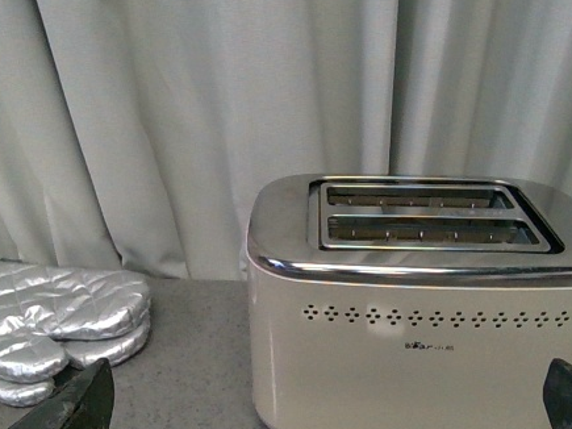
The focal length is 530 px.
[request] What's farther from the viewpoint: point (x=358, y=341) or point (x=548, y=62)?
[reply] point (x=548, y=62)
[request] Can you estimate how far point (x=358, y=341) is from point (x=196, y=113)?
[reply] 32.2 centimetres
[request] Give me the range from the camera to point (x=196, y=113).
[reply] 55.8 centimetres
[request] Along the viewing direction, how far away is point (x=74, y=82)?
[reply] 51.2 centimetres
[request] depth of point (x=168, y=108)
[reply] 56.0 centimetres
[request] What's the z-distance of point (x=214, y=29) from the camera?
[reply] 49.3 centimetres
